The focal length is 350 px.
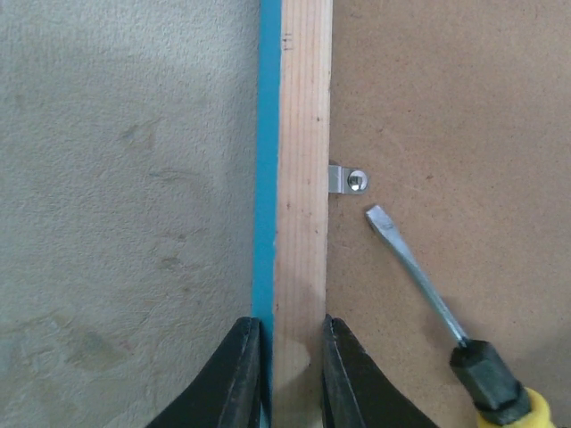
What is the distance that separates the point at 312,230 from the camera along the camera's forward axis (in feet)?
0.287

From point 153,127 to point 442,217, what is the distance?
92 mm

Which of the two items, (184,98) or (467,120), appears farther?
(467,120)

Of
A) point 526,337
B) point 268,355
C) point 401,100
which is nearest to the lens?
point 268,355

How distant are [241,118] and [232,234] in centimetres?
3.4

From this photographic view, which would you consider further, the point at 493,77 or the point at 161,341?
the point at 493,77

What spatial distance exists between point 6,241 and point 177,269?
1.58 inches

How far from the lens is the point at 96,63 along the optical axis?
0.089 m

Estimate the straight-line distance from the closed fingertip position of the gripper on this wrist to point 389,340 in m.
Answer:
0.033

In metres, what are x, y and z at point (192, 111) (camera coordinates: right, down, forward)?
(-0.026, -0.029, 0.097)

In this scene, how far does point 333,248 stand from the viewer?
0.100 metres

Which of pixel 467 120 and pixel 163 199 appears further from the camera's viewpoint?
pixel 467 120

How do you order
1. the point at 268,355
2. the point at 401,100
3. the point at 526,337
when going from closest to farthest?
the point at 268,355 < the point at 401,100 < the point at 526,337

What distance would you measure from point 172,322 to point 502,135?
0.125 m

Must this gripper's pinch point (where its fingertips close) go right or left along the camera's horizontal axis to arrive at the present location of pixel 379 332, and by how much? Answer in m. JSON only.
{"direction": "right", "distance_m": 0.027}

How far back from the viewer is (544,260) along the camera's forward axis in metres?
0.131

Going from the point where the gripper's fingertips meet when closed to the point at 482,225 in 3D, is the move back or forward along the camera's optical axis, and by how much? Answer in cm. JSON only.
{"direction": "forward", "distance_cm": 2.4}

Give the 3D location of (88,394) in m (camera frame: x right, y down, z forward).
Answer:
(-0.050, 0.046, 0.088)

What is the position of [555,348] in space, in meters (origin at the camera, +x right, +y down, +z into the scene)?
(0.104, 0.051, 0.133)

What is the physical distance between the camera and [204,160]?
0.098m

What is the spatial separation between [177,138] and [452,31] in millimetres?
96

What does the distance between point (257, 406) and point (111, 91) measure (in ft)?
0.284

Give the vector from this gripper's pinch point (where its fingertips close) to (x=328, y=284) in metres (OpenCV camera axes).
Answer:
(0.011, -0.014, 0.004)

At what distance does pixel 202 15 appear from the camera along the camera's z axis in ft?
0.321

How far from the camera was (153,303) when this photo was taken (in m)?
0.093

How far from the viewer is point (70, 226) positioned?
0.087 metres

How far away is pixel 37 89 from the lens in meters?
0.084
